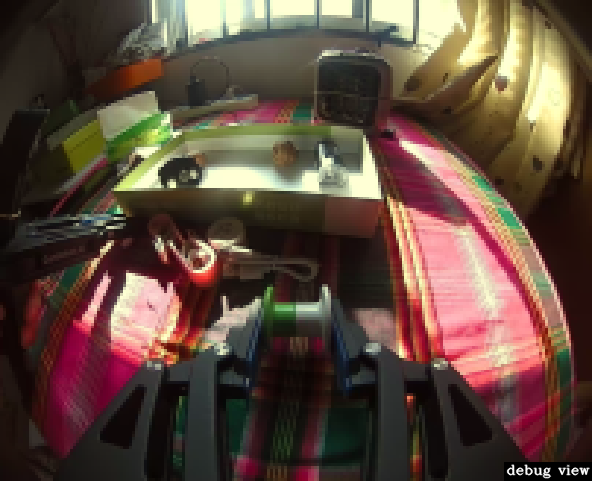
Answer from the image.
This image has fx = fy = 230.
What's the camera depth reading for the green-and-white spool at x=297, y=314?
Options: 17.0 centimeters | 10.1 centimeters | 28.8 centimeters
10.1 centimeters
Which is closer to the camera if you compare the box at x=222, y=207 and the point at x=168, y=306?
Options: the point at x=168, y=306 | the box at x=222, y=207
the point at x=168, y=306
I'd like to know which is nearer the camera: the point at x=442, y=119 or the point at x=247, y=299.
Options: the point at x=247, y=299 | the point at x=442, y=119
the point at x=247, y=299
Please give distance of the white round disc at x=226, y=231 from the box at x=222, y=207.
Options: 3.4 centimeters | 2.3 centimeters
2.3 centimeters
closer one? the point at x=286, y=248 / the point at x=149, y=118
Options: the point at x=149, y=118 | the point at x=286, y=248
the point at x=286, y=248
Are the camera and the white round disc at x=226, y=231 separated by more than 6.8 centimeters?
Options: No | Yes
Yes
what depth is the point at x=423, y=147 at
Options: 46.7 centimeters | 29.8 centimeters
29.8 centimeters
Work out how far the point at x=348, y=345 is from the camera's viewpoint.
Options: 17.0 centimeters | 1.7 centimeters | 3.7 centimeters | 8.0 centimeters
8.0 centimeters
